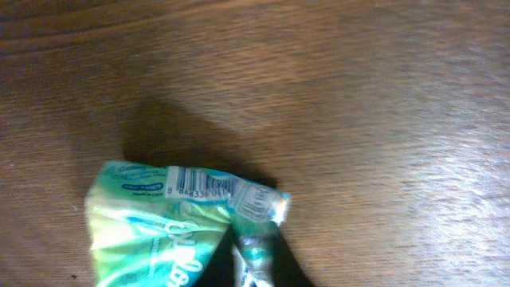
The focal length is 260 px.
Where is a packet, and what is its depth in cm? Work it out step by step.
Position in the image: (159, 215)
Edge pixels: (88, 224), (281, 224)
Size in pixels = 281 - 88 = 193 px
True size ~ 7.0 cm
Depth = focal length * true size / size in pixels = 260 * 7.0 / 193 = 9.4 cm
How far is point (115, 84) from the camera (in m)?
0.09
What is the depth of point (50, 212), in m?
0.13
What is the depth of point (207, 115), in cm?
9.3
